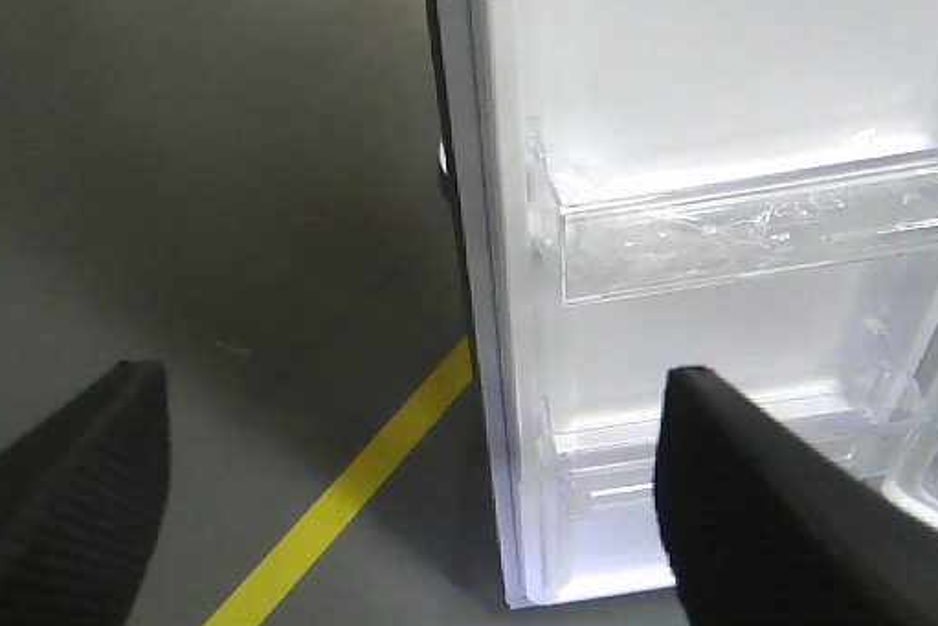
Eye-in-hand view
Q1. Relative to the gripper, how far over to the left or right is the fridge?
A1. 16.8 cm right.

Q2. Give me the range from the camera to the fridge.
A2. 49.5 cm.

